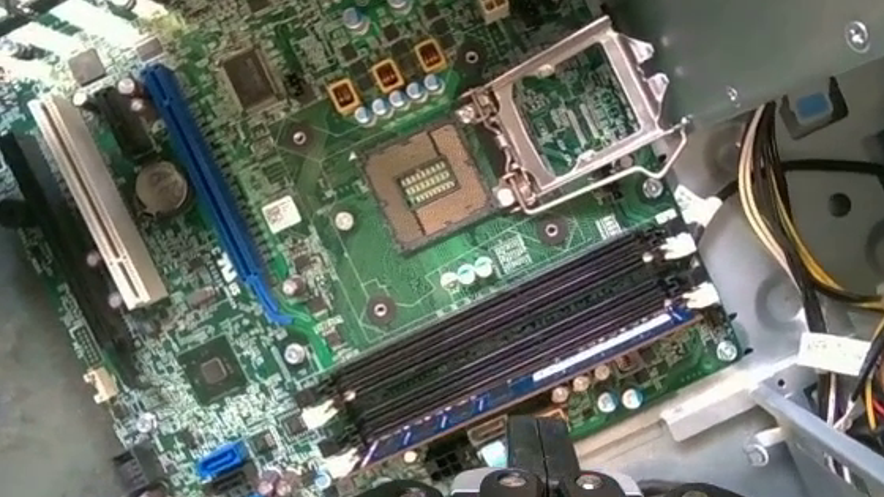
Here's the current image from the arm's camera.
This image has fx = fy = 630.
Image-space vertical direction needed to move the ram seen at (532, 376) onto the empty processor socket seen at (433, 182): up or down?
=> Up
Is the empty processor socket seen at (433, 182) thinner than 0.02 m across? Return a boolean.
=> False
